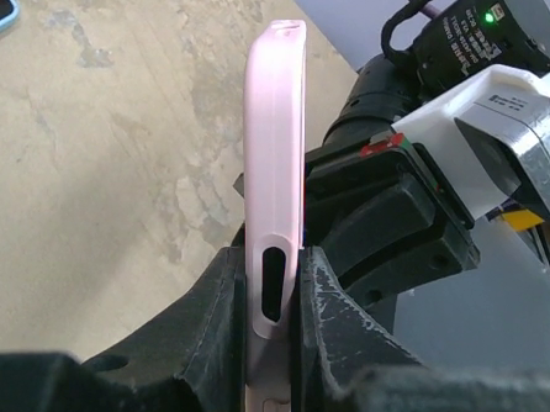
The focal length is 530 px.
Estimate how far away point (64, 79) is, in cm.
39.0
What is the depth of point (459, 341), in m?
0.62
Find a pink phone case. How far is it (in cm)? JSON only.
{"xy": [275, 83], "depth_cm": 10.5}
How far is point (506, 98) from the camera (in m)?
0.20
